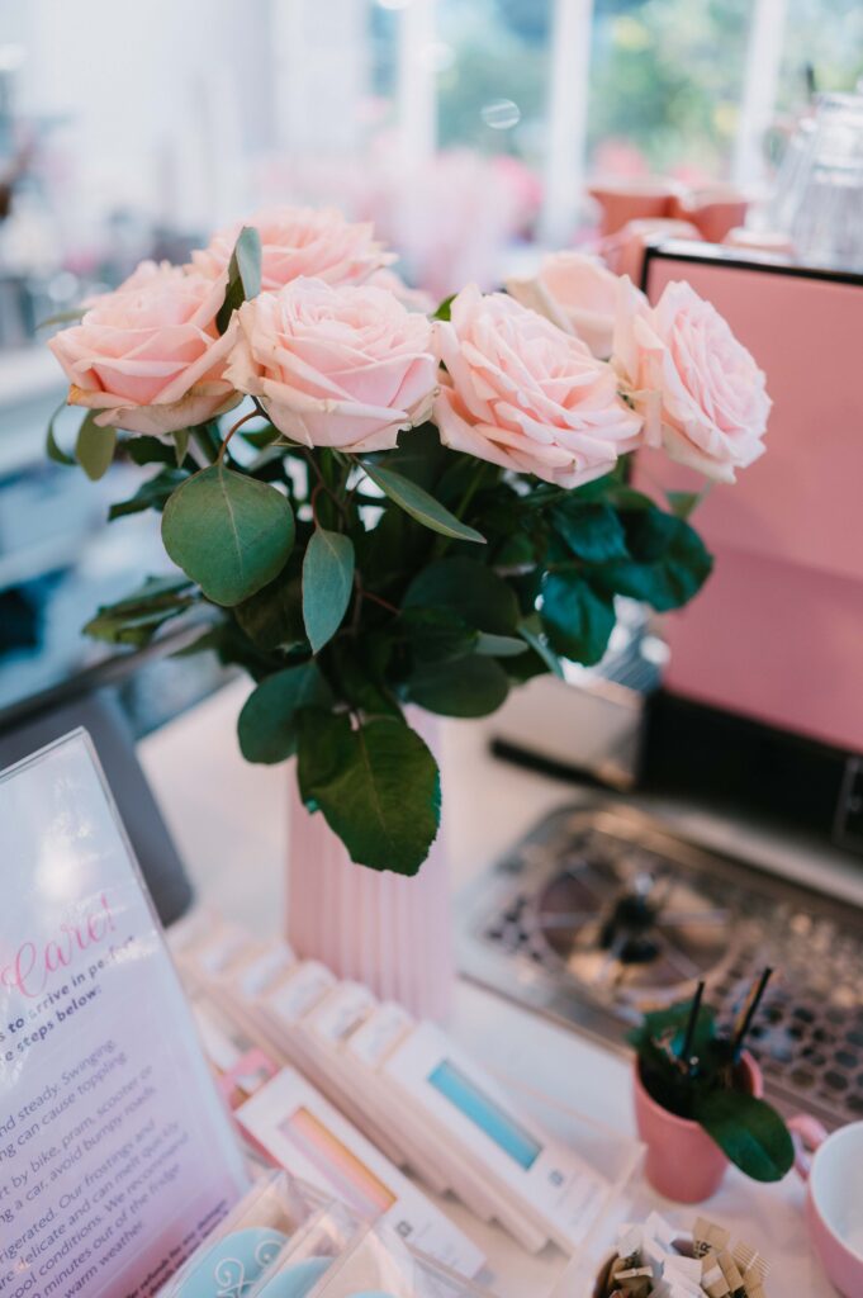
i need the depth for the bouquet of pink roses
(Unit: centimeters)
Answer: 69.5
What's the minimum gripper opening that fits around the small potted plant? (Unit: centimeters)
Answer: 5.9
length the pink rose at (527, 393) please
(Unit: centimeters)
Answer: 9.0
